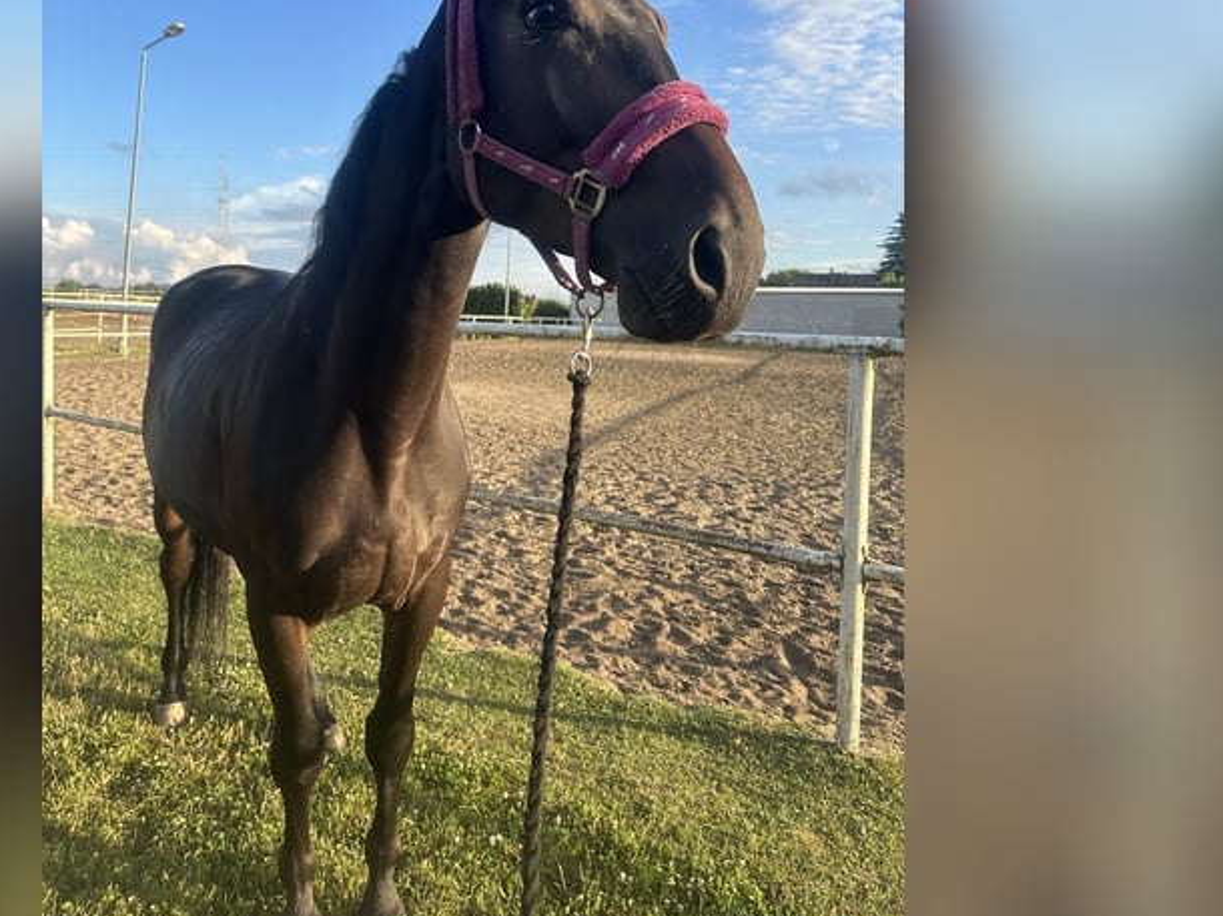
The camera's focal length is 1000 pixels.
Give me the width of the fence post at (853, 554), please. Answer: 0.06 meters
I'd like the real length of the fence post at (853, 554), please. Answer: Probably 1.27 meters.
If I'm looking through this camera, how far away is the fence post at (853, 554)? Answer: About 3.20 meters from the camera.
